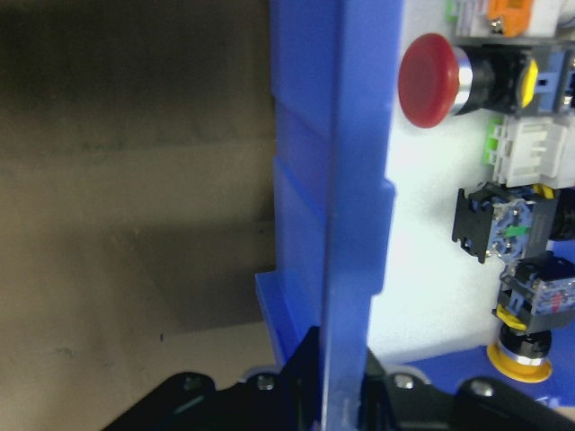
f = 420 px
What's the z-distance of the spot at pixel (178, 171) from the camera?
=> Around 23.0 centimeters
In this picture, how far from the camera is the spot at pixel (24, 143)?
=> Around 20.8 centimeters
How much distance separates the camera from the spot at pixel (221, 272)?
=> Around 26.0 centimeters
